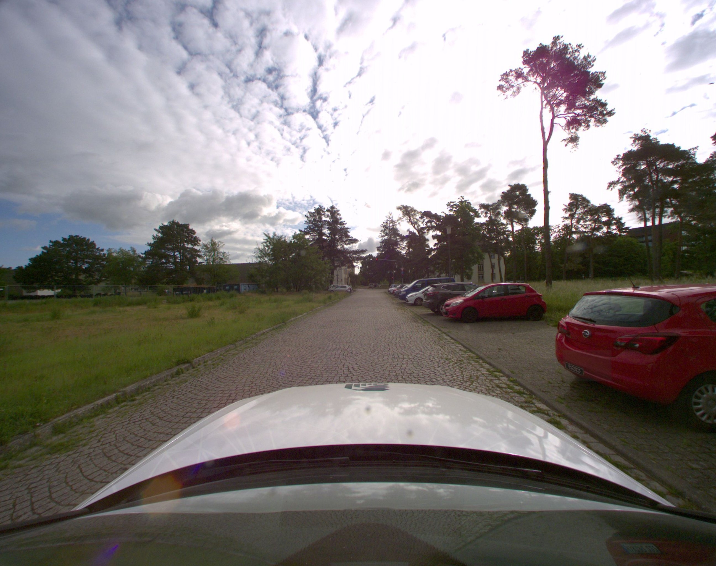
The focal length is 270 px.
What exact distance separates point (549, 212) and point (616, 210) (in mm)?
51275

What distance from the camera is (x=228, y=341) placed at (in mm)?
7336

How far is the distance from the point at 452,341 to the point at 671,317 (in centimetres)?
468

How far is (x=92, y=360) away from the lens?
5.51m

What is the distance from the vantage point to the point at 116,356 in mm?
5688

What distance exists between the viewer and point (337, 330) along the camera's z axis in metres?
9.15

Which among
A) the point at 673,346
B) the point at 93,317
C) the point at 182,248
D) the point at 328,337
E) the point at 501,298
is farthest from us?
the point at 182,248

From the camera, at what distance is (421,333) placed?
8311mm

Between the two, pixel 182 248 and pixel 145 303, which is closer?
pixel 145 303

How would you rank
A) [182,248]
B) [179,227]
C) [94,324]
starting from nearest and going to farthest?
[94,324]
[182,248]
[179,227]

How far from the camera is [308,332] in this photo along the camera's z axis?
883cm

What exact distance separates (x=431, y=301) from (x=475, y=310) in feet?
9.84

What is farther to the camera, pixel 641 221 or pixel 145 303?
pixel 641 221

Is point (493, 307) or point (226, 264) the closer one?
point (493, 307)

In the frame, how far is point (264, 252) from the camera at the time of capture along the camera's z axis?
45287mm

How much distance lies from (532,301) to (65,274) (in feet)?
318

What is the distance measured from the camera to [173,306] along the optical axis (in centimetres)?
2177

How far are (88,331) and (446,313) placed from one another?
1399 cm

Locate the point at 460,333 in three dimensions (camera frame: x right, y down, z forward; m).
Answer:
(2.98, 1.59, 8.22)

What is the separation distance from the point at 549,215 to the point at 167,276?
237ft

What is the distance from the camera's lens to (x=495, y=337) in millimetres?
7569

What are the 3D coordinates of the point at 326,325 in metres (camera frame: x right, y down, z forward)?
(-1.46, 1.73, 10.68)

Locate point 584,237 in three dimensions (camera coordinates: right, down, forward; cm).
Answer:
(5199, -1016, 6302)
